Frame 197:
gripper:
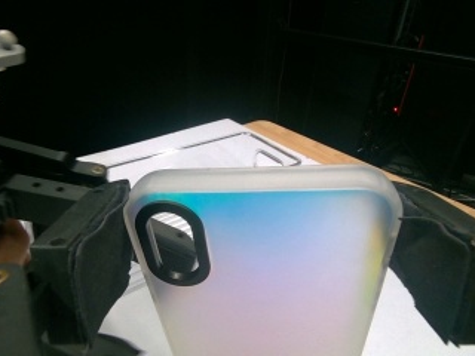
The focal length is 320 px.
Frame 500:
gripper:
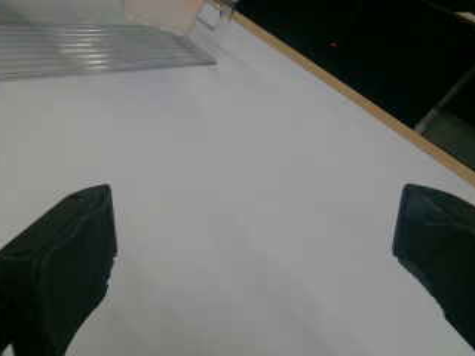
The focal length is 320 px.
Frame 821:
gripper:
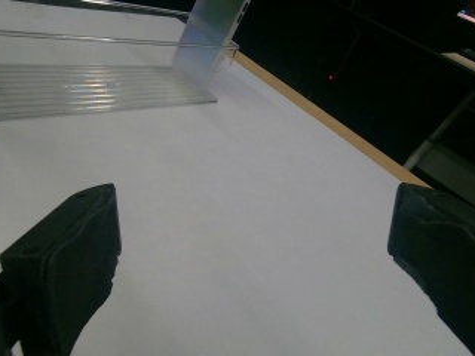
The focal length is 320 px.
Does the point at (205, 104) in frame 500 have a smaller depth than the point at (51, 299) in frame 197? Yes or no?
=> No.
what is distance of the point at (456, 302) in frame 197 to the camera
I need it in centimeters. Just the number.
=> 7.0
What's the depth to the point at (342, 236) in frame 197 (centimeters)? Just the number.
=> 7.9
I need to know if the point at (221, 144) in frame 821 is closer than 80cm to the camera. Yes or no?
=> Yes.
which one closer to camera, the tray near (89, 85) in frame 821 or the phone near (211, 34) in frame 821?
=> tray
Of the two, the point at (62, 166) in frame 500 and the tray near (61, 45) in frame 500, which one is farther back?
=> tray near (61, 45) in frame 500
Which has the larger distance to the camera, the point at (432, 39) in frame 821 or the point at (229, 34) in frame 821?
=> point at (432, 39) in frame 821
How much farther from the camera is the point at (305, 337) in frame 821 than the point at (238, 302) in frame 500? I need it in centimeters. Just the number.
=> 3.2
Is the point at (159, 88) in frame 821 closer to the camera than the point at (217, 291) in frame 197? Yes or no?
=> No.
